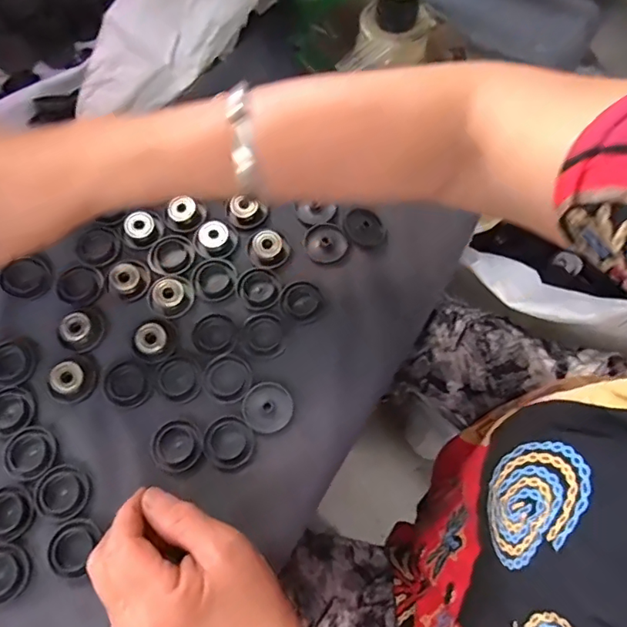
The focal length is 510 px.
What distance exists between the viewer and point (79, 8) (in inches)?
18.77

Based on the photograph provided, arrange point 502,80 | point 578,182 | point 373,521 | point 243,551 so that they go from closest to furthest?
point 578,182, point 502,80, point 243,551, point 373,521

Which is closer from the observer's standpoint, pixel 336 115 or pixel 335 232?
pixel 336 115

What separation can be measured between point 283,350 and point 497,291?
0.692 ft

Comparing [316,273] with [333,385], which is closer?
[333,385]

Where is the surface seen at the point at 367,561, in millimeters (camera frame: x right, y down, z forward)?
(47, 217, 447)

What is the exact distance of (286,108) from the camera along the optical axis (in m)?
0.261

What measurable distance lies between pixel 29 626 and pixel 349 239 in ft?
1.062

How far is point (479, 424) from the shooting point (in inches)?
18.33

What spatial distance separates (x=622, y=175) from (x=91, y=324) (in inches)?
13.27

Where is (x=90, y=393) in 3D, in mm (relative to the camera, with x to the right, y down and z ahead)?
(-155, 55, 355)

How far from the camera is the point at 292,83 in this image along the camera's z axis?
26.1 centimetres

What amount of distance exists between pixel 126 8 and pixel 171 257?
0.743ft

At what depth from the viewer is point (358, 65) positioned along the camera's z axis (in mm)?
418

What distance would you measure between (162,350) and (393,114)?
0.223 m

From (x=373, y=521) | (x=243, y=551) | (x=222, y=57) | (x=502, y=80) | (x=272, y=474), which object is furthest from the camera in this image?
(x=373, y=521)

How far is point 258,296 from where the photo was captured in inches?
15.00

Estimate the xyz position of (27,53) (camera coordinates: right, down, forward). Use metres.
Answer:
(-0.257, -0.234, 0.460)

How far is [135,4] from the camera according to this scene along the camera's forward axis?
0.437m

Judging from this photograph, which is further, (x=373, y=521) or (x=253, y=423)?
(x=373, y=521)

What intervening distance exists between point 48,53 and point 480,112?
1.355 feet

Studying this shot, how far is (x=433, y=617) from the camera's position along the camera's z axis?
0.360 metres

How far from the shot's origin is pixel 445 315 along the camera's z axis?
45.6 cm
